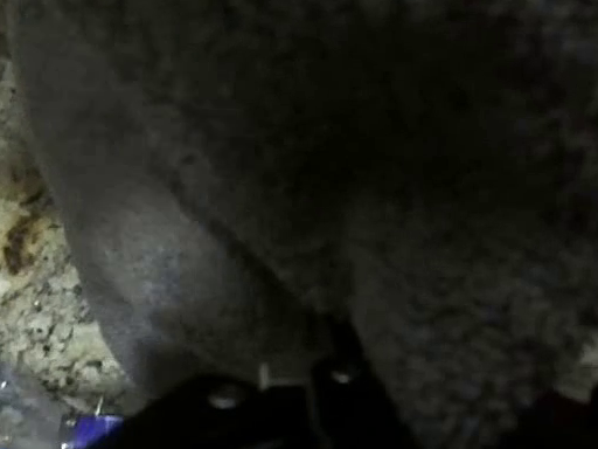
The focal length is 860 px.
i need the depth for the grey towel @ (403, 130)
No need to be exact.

The camera is 11 cm from the grey towel @ (403, 130).

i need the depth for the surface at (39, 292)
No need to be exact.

The camera is 37 cm from the surface at (39, 292).

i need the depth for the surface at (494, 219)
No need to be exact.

The camera is 11 cm from the surface at (494, 219).

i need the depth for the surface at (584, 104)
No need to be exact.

The camera is 10 cm from the surface at (584, 104).

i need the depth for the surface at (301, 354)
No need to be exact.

The camera is 15 cm from the surface at (301, 354).

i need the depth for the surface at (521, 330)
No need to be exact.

The camera is 11 cm from the surface at (521, 330).

